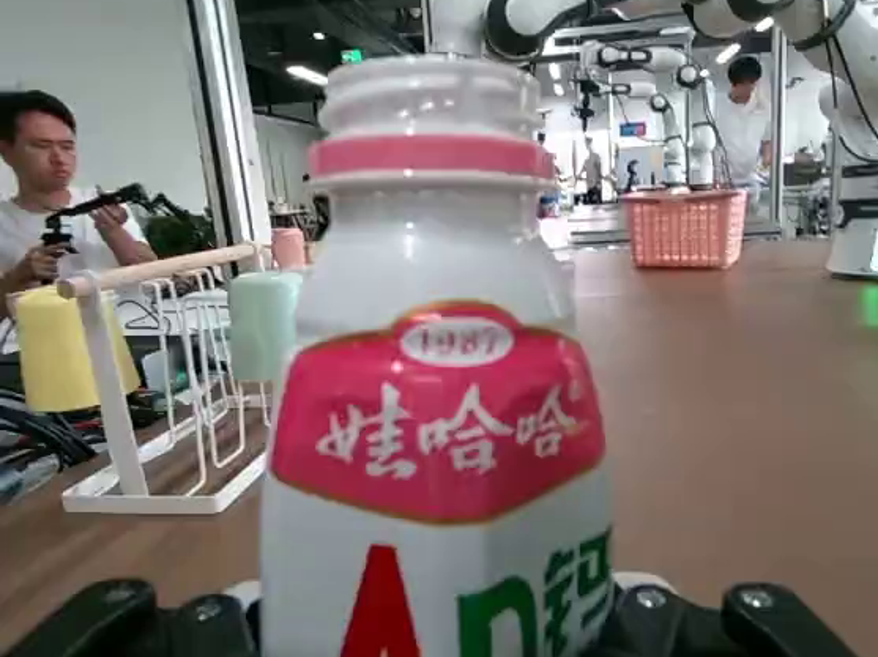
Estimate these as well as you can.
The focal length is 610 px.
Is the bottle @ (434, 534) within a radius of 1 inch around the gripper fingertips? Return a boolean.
false
